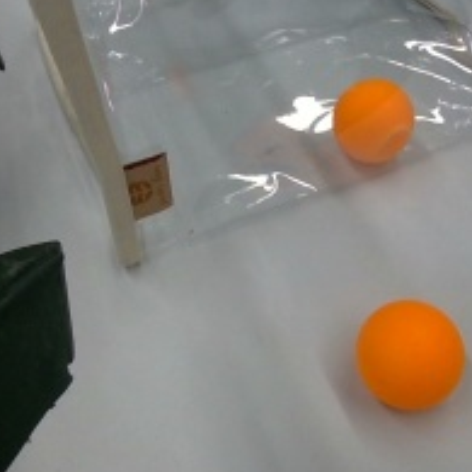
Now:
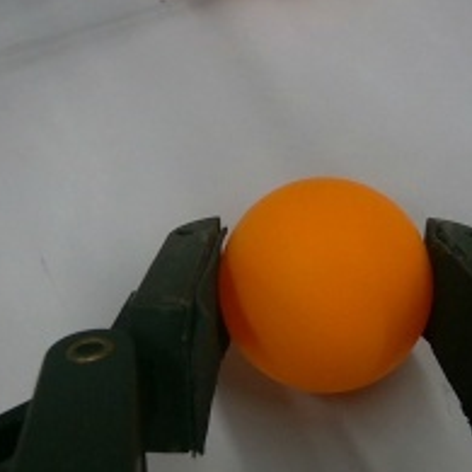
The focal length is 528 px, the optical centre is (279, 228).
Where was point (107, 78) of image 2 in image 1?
[287, 236]
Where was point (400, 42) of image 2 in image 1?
[455, 215]
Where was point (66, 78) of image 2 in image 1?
[265, 236]
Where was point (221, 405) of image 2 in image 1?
[354, 417]
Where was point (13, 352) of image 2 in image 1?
[247, 382]
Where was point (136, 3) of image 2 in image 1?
[301, 192]
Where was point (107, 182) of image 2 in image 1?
[290, 295]
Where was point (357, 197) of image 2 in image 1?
[426, 311]
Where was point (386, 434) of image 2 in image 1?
[443, 440]
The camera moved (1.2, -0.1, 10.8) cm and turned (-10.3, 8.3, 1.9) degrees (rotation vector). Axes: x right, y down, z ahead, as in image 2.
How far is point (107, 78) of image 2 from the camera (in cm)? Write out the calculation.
Match in image 1: (287, 236)
Lens distortion: small
With the camera's turn undone = (287, 236) rotated by (10.3, -8.3, -1.9) degrees = (208, 141)
Disparity in x = 208 − 107 = 101 px
Pixels from centre = 208 − 279 = -71 px
Depth = (focal length × move right − pixels from centre × move ahead) / disparity = (528 × 1.2 − (-71) × 10.8) / 101 = (633.6 − (-766.8)) / 101 = 1400.4 / 101 = 13.9 cm
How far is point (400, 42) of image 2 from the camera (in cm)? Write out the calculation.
Match in image 1: (455, 215)
Lens distortion: small
With the camera's turn undone = (455, 215) rotated by (10.3, -8.3, -1.9) degrees = (374, 116)
Disparity in y = 116 − 42 = 74 px
Pixels from centre = 116 − 228 = -112 px
Depth = (focal length × move down − pixels from centre × move ahead) / disparity = (528 × (-0.1) − (-112) × 10.8) / 74 = (-52.8 − (-1209.6)) / 74 = 1156.8 / 74 = 15.6 cm
